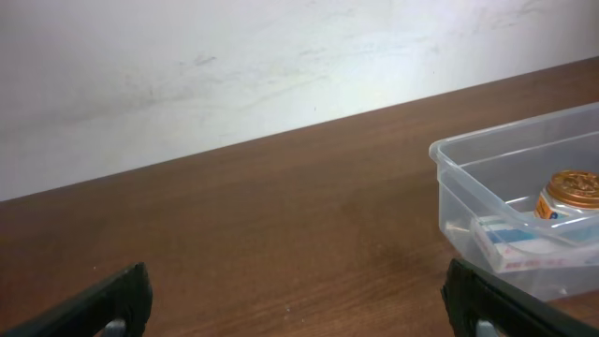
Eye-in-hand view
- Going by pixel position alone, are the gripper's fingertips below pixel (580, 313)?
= no
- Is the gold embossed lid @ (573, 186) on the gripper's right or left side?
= right
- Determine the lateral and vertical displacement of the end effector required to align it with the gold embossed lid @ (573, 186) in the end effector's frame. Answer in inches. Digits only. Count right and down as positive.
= [8.6, 1.8]
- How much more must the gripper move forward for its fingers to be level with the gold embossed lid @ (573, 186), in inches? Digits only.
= 5.5
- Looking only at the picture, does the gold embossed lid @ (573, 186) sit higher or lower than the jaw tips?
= higher
